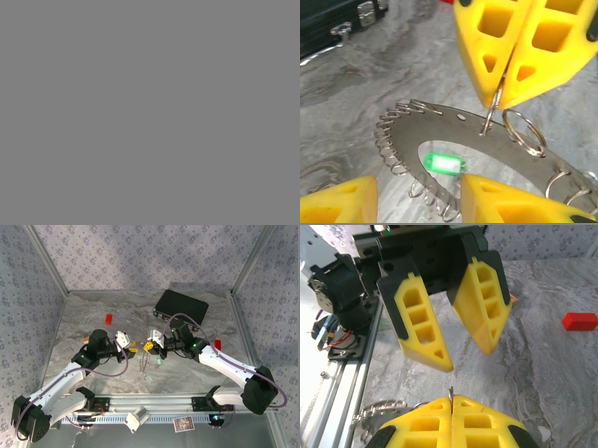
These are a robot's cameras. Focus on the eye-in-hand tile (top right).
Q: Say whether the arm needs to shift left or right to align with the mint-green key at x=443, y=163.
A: Right
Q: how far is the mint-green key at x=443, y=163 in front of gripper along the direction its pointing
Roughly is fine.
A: 17 centimetres
